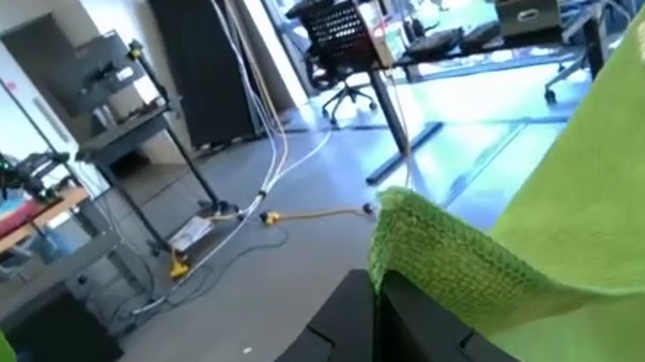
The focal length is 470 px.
1. Camera-to-point at (x=388, y=121) range? Reply in plain English.
From where the picture was taken, the point at (x=388, y=121) is about 306 cm away.
2. Check: the point at (x=470, y=310) nearer than 20 cm to camera? (yes/no)
yes
3. Looking at this photo, is the point at (x=91, y=18) farther from the camera than the point at (x=385, y=140)? (yes/no)
yes
4. In this image, which is closer: the point at (x=216, y=89) or the point at (x=3, y=226)? Reply in plain English.
Out of the point at (x=216, y=89) and the point at (x=3, y=226), closest to the camera is the point at (x=3, y=226).
5. Quick one: depth of the point at (x=247, y=244)? Reply in plain English.
The image puts the point at (x=247, y=244) at a depth of 305 cm.
